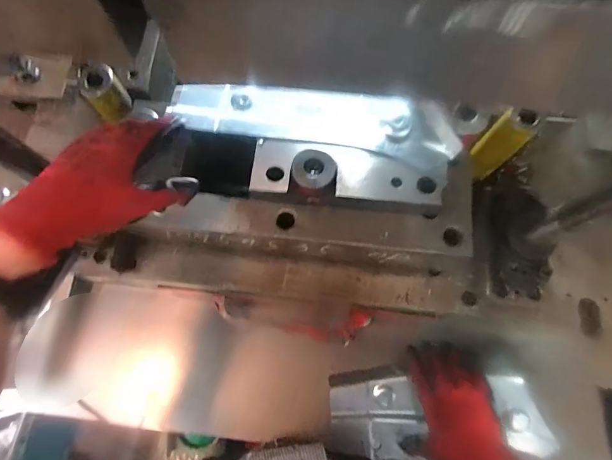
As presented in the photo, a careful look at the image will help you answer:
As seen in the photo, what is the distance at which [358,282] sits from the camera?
51.4 cm

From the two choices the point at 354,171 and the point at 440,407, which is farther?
the point at 440,407

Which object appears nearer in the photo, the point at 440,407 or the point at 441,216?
the point at 441,216

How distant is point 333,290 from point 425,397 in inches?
7.53

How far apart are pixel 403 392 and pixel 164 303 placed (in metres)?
0.413

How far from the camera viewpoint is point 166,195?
348 millimetres

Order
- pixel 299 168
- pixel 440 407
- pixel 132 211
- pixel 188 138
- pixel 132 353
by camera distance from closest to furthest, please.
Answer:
pixel 132 211 → pixel 299 168 → pixel 188 138 → pixel 440 407 → pixel 132 353

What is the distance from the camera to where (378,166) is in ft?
1.327

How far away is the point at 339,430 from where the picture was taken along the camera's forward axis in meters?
0.556

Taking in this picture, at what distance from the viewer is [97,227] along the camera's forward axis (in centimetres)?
30.6

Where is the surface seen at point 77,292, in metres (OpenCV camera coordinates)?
(-0.374, 0.101, 0.623)

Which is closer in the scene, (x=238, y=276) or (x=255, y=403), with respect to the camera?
(x=238, y=276)

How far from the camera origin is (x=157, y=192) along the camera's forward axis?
33.9cm

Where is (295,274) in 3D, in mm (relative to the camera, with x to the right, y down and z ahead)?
(-14, 59, 514)

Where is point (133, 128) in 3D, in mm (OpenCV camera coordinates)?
(-153, -90, 337)

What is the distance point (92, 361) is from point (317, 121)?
52.8 cm

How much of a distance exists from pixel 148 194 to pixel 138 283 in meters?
0.378

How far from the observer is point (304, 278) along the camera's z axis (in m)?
0.515

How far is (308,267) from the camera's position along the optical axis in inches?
20.28

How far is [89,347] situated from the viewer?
625 millimetres

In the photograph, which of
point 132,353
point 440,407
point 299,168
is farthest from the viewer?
point 132,353

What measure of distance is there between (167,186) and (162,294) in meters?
0.374

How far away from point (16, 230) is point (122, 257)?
0.794ft
